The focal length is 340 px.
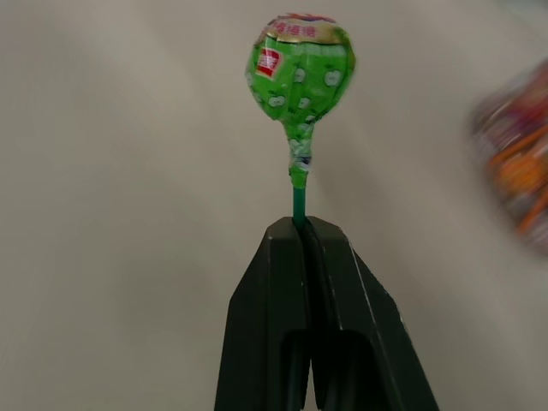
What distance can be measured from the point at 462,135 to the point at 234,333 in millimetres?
198

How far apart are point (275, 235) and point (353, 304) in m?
0.02

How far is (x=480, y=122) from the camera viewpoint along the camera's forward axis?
20.4 centimetres

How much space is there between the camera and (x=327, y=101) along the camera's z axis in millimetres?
91

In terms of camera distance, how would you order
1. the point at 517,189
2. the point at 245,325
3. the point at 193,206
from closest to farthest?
the point at 245,325 < the point at 193,206 < the point at 517,189

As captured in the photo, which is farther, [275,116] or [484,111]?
[484,111]

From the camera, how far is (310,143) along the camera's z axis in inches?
3.78

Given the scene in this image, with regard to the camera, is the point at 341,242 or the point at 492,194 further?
the point at 492,194

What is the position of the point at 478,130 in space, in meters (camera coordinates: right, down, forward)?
(0.126, -0.048, 0.204)

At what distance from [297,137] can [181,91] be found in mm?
69

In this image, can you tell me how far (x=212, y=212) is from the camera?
0.12 m

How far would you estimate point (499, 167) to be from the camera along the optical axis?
0.639 ft

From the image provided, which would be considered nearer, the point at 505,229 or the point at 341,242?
the point at 341,242

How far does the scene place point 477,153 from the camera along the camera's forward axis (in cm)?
20.2

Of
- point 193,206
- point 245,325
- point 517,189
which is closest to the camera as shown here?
point 245,325

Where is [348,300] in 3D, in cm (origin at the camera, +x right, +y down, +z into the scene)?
(1.4, 1.7, 6.2)

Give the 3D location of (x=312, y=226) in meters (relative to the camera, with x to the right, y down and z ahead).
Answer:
(0.010, 0.004, 0.083)

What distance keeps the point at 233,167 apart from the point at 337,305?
83mm

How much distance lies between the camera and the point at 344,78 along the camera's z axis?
9.1 cm

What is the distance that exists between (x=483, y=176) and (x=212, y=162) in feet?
0.54

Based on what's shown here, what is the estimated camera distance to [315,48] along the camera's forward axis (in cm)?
8.6

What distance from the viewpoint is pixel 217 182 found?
0.422 feet
